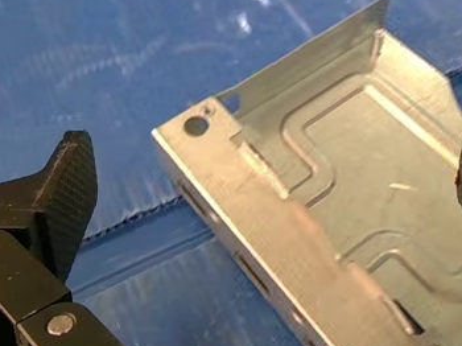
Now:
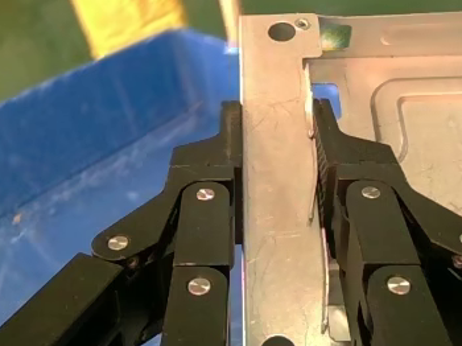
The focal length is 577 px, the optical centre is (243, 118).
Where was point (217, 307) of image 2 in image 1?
on the gripper
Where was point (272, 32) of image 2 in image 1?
moved
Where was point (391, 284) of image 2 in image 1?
on the gripper
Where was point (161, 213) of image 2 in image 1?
on the gripper
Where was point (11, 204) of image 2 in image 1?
out of view
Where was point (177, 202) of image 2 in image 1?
on the gripper
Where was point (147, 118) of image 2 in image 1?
out of view
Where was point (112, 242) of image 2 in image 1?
on the gripper
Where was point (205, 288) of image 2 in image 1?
on the gripper
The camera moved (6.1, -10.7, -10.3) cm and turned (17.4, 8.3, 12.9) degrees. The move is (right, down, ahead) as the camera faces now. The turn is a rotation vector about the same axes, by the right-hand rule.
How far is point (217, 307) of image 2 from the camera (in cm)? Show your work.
In image 1: it moves with the camera, so can't triangulate
Depth by eye ~ 9.0 cm
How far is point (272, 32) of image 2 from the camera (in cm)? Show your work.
In image 1: it moved, so can't triangulate
Depth by eye ~ 18.6 cm
